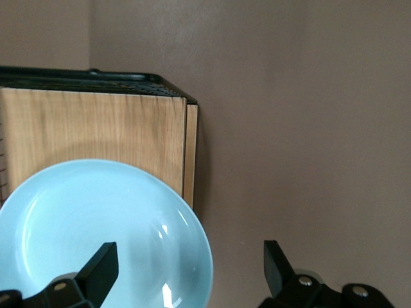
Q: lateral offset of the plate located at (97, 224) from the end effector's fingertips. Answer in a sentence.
The sideways correction needed to align the end effector with the plate located at (97, 224) is 0.080 m to the left.
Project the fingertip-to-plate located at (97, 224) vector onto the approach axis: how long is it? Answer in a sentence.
The axial distance from the jaws to the plate located at (97, 224) is 0.042 m.
